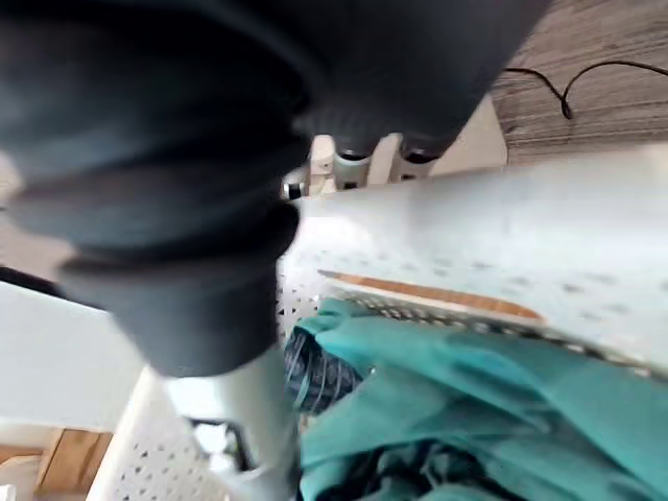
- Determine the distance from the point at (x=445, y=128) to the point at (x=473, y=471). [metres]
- 0.129 metres
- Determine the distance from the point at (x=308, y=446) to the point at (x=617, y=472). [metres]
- 0.116 metres
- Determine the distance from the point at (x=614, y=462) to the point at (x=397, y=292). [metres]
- 0.093 metres
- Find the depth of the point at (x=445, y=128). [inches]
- 3.0 inches
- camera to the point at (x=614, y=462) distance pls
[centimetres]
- 10.2 centimetres
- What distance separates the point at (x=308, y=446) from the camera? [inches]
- 5.9 inches
